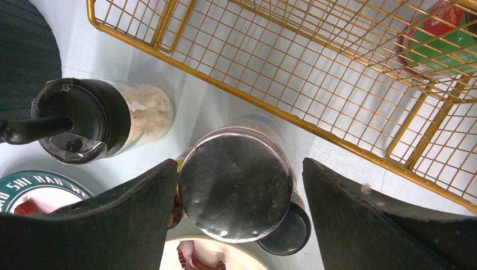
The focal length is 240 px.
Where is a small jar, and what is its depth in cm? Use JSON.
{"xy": [120, 113], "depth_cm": 17.3}
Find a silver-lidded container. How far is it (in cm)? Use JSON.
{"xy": [235, 179], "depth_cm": 11.5}
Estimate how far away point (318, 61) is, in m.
0.239
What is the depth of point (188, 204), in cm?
12.0
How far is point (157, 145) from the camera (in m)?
0.277
